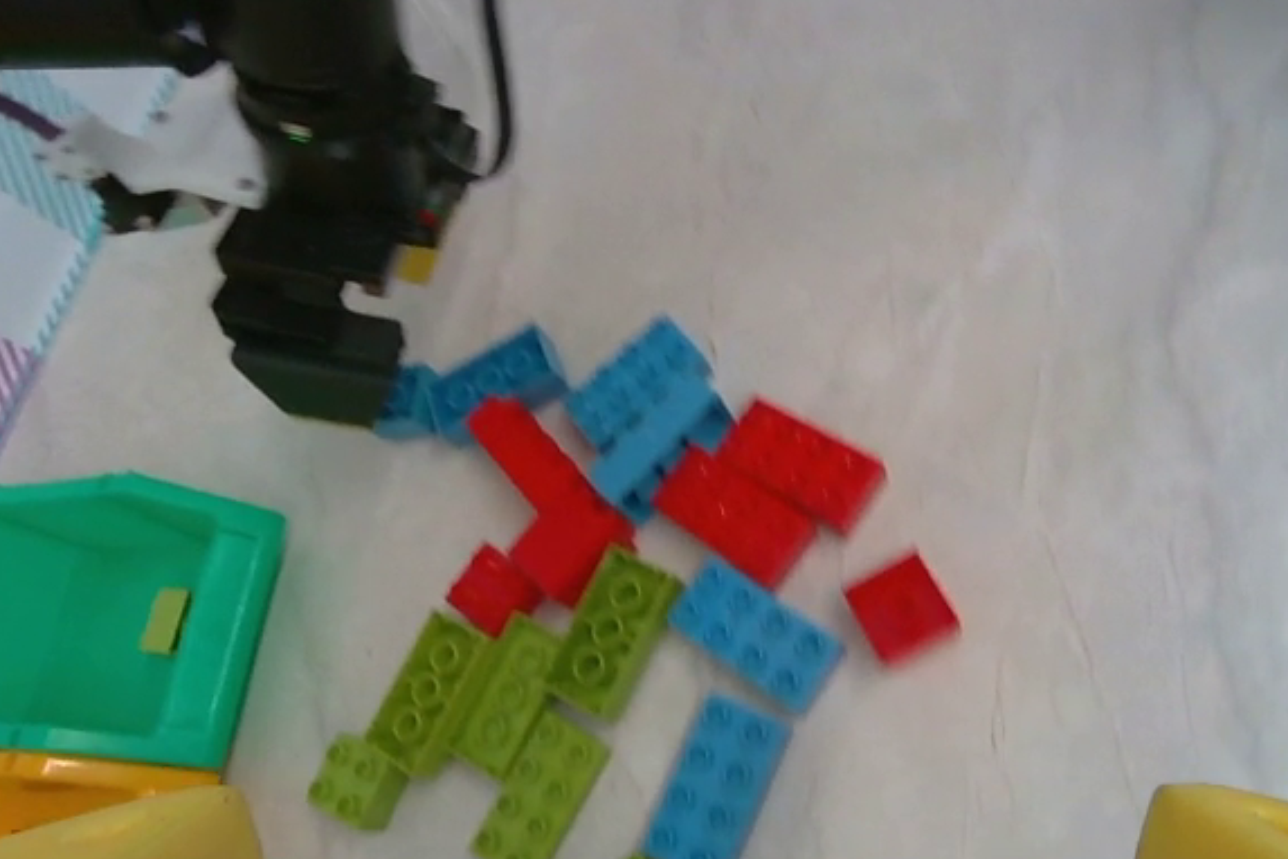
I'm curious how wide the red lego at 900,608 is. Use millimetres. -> 31 mm.
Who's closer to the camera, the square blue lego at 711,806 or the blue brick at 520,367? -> The square blue lego.
